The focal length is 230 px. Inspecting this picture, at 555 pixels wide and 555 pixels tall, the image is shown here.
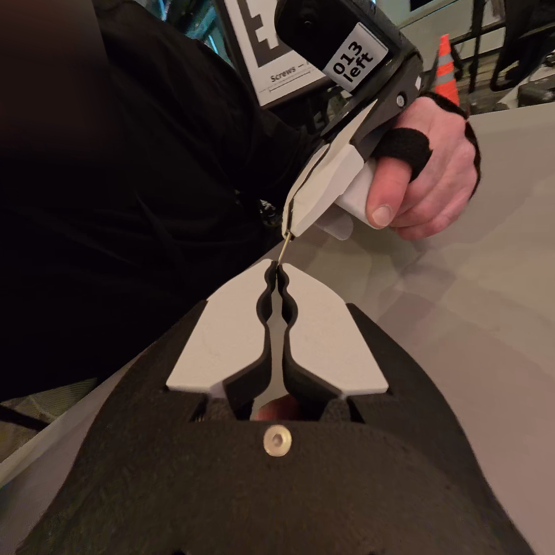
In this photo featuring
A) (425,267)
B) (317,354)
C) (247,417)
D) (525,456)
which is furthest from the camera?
(425,267)

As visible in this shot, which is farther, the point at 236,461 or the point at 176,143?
the point at 176,143

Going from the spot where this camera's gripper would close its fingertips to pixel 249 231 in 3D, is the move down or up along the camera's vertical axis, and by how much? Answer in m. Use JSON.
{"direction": "up", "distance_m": 0.070}

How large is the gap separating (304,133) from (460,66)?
3791 millimetres

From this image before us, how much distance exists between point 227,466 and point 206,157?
0.334m

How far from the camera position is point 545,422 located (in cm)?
12.0

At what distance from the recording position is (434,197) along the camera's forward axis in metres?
0.166

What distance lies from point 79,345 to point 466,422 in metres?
0.328

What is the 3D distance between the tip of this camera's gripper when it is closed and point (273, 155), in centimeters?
30.2

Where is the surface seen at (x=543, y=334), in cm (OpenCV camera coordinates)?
(16.8, 3.6, 14.7)

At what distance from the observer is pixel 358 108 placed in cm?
15.9

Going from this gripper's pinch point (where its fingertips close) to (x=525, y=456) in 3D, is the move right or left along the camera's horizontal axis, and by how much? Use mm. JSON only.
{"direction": "right", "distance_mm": 121}

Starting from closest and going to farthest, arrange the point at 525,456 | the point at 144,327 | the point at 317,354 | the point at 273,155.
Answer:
the point at 317,354 → the point at 525,456 → the point at 144,327 → the point at 273,155

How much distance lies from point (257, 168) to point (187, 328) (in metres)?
0.356

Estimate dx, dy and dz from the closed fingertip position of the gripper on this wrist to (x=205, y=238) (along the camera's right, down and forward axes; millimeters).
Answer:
(-96, -45, 164)

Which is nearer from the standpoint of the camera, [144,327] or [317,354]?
[317,354]

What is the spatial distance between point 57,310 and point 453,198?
0.348m

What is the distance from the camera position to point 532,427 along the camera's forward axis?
4.75 inches

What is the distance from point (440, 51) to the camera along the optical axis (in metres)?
1.796

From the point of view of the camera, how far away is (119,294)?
251mm

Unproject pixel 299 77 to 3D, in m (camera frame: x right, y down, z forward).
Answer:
(0.050, -0.469, 0.545)

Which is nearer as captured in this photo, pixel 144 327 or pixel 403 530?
pixel 403 530

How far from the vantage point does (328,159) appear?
0.137 m

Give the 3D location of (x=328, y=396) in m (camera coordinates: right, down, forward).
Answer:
(0.014, 0.034, 0.066)

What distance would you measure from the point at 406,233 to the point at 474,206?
12.7 cm

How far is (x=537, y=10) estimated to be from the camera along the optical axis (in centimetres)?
124.7

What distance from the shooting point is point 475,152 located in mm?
169
